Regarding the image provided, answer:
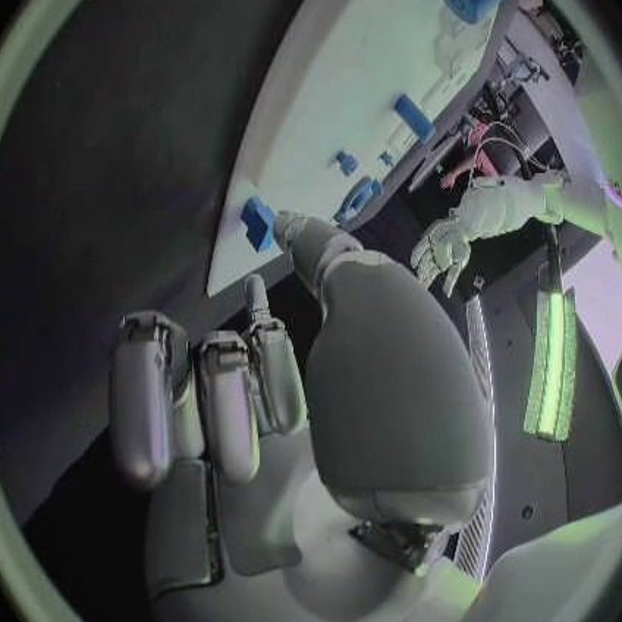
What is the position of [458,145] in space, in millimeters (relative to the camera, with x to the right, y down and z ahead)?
(1152, -1040, 1084)

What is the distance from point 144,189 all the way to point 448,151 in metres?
1.820

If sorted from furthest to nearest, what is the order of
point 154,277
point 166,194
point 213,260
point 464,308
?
point 464,308 > point 213,260 > point 154,277 > point 166,194

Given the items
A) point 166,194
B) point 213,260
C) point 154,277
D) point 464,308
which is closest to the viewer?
point 166,194

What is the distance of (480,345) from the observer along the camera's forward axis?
152.3 centimetres

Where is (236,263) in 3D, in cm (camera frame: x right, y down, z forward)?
(-7.0, -3.6, 17.8)

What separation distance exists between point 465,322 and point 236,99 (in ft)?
8.295

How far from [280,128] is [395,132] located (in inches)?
8.36

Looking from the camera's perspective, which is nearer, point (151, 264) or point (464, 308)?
point (151, 264)

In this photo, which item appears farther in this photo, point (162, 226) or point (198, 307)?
point (198, 307)

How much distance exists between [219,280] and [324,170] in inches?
4.80

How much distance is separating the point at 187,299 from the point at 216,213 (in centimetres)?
7.8

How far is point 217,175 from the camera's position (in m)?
0.093

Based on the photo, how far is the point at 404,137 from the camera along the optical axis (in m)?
0.224

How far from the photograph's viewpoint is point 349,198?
0.906 ft

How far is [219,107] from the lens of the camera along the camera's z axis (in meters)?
0.063

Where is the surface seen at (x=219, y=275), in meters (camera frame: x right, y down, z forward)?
(-0.082, -0.026, 0.165)

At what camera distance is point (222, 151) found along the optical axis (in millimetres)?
83

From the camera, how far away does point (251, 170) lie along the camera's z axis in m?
0.096

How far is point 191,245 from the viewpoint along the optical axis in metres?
0.116

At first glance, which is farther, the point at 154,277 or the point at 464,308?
the point at 464,308

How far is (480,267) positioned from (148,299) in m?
3.104

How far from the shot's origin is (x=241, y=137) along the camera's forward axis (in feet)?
0.280
